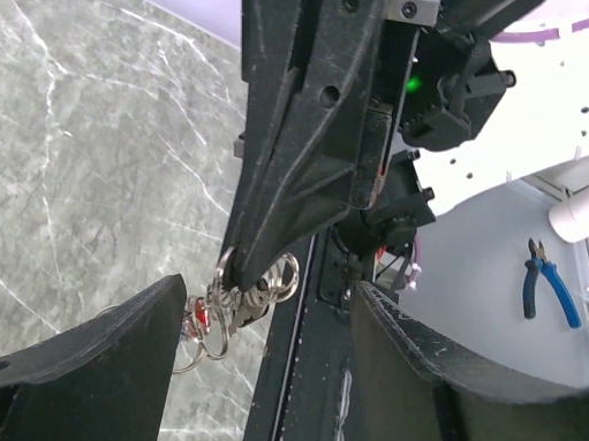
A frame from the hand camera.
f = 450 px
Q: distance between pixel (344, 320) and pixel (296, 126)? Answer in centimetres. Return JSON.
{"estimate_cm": 39.4}
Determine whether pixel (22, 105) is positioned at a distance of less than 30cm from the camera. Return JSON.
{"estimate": false}
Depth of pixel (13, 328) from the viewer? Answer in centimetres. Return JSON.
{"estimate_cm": 38.0}
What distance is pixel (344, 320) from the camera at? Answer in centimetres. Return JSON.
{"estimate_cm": 52.9}
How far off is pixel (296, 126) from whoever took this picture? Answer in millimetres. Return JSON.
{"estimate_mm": 171}
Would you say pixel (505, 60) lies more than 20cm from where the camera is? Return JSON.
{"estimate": true}
